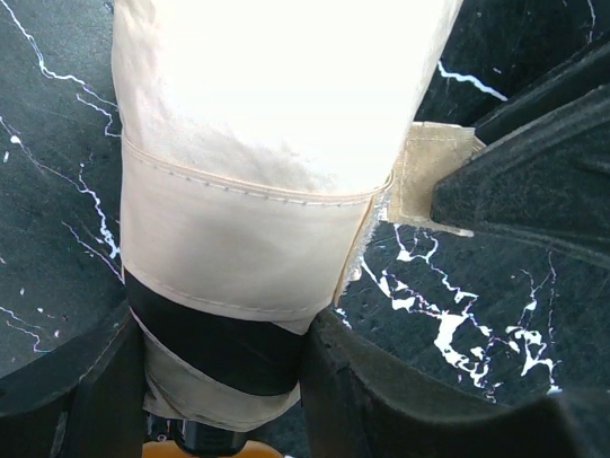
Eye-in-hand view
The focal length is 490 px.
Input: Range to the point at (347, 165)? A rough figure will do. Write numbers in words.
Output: Ten centimetres
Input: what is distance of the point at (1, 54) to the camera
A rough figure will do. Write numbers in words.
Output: Twelve centimetres
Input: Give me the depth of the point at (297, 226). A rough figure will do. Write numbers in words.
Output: Ten centimetres
